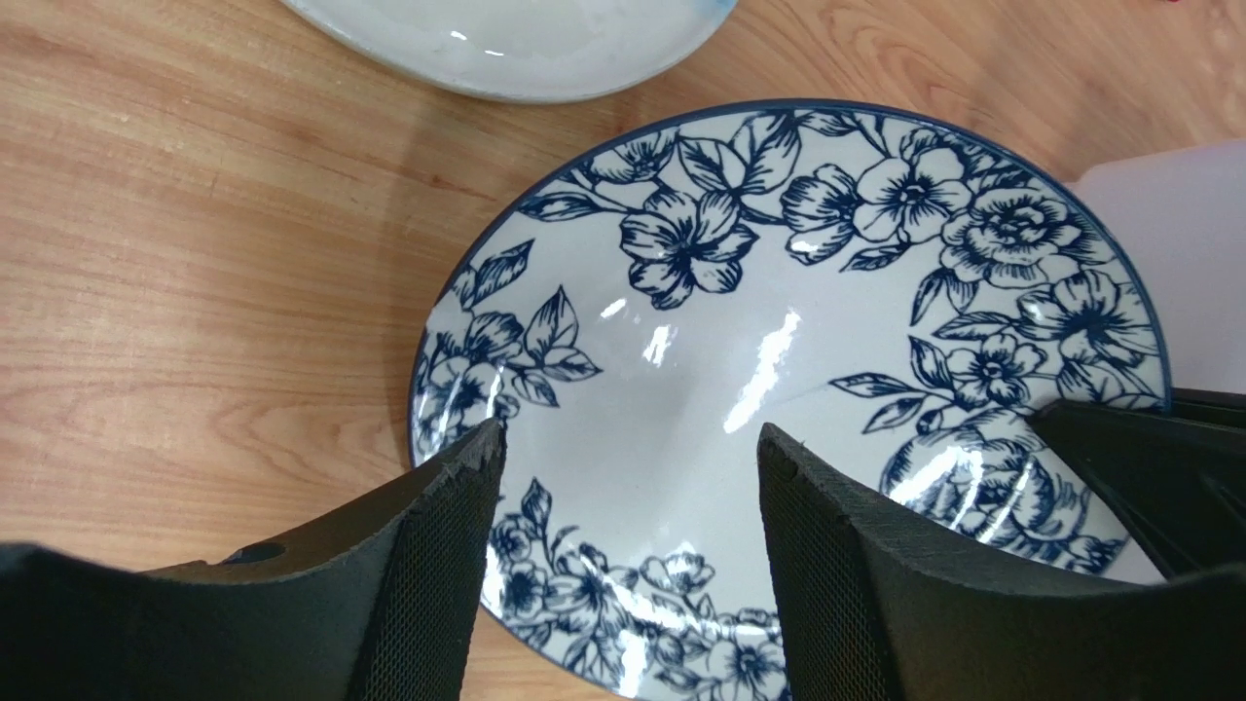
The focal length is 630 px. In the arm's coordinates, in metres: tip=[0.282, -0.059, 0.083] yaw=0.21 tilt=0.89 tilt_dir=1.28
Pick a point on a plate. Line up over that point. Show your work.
Plate: at (760, 322)
Where the gripper would land: (560, 406)
Gap right in the picture ≈ 0.047 m
Gap up in the picture ≈ 0.026 m
Picture right, in the arm's axes = (cos(yaw), sin(yaw)) = (cos(0.21), sin(0.21)) = (0.978, 0.208)
Picture up, in the arm's axes = (-sin(yaw), cos(yaw)) = (-0.208, 0.978)
Move = gap right × picture right + gap up × picture up = 0.047 × (0.978, 0.208) + 0.026 × (-0.208, 0.978) = (0.041, 0.035) m
New position = tip + move = (0.282, -0.059) + (0.041, 0.035) = (0.323, -0.024) m
Length of the move = √(0.041² + 0.035²) = 0.054 m
Lined up before the move (within 0.02 m)? 0.054 ≥ 0.02, so no
